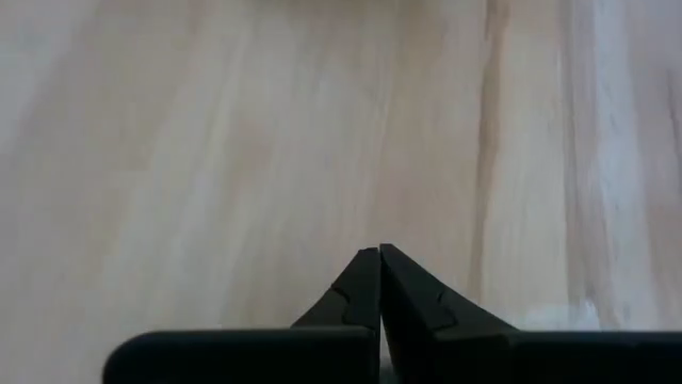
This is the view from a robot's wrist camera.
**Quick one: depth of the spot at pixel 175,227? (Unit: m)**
Somewhere near 0.13m.

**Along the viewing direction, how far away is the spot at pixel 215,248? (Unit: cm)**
About 13cm from the camera.

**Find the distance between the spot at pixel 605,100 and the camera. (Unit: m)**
0.19m.

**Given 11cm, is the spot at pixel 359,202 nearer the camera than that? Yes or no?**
no

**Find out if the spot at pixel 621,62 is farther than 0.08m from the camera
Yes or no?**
yes

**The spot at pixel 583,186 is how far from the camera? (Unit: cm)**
Maybe 17cm.

